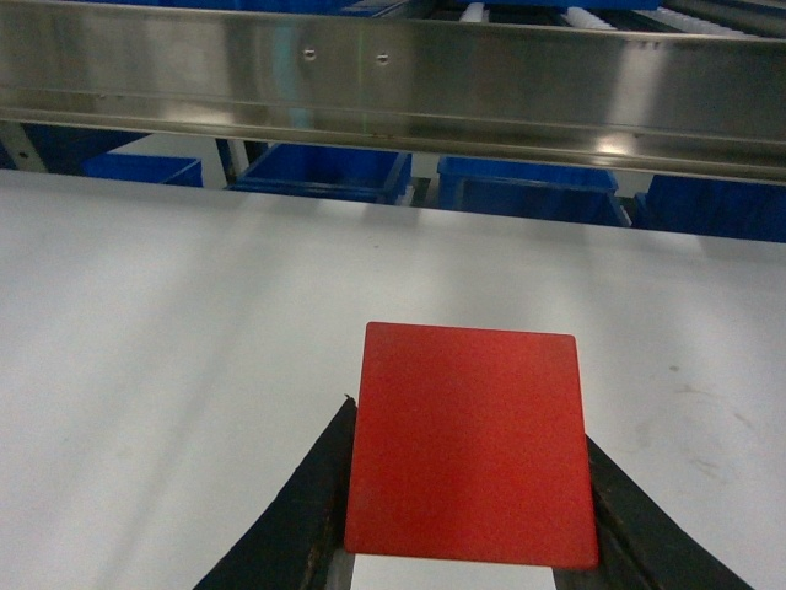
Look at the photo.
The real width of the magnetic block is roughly 0.035 metres.
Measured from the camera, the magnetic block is 0.074 metres away.
